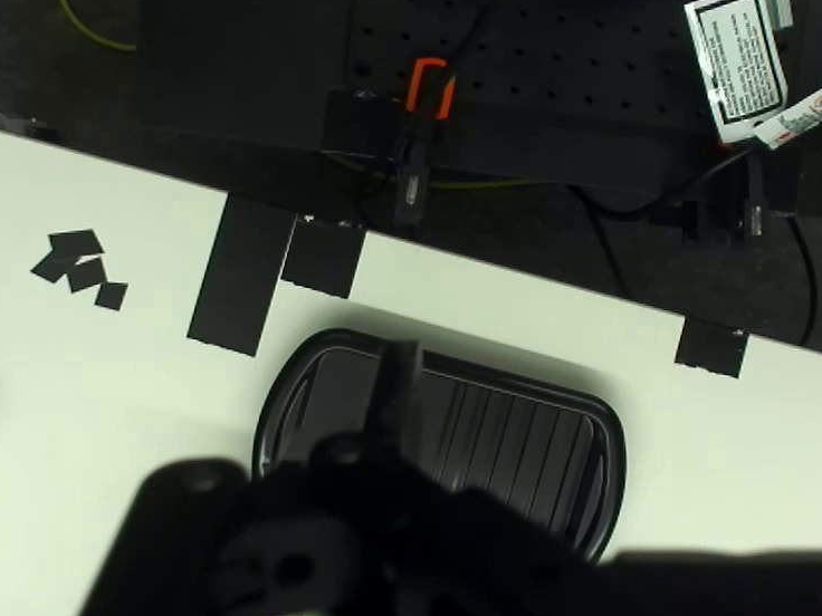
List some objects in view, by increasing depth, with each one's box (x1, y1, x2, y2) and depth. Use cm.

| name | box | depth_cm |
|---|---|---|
| black tape piece | [31, 251, 78, 283] | 57.4 |
| black tape piece | [49, 230, 104, 259] | 57.4 |
| black tape piece | [68, 258, 107, 292] | 57.6 |
| black tape piece | [188, 195, 295, 355] | 58.1 |
| black tape piece | [281, 218, 365, 299] | 58.5 |
| black tape piece | [675, 318, 748, 377] | 60.8 |

